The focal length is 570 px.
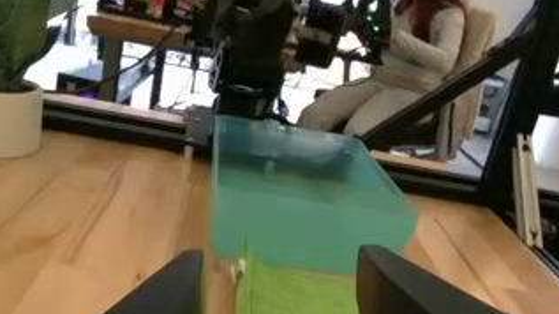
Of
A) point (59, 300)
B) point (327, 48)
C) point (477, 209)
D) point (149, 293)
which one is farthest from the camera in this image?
point (477, 209)

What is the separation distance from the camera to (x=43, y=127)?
73.4 centimetres

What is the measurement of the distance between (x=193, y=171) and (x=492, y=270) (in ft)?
1.165

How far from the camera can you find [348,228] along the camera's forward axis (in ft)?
1.680

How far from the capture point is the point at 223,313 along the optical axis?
42.5 cm

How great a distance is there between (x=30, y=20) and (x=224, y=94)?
0.254 meters

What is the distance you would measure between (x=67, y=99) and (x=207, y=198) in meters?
0.304

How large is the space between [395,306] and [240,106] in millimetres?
675

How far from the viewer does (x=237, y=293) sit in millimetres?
449

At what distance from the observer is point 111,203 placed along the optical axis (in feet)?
1.861

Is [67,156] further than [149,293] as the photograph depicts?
Yes

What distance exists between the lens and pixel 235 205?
1.634ft

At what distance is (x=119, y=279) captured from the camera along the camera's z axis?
439mm

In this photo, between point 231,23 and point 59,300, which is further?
point 231,23

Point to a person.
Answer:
[427, 27]

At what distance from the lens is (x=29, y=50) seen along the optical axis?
600 millimetres

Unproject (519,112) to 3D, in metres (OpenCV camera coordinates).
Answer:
(0.298, -0.056, 0.748)

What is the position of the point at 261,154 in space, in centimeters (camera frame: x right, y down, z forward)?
(-2.4, -0.3, 72.9)
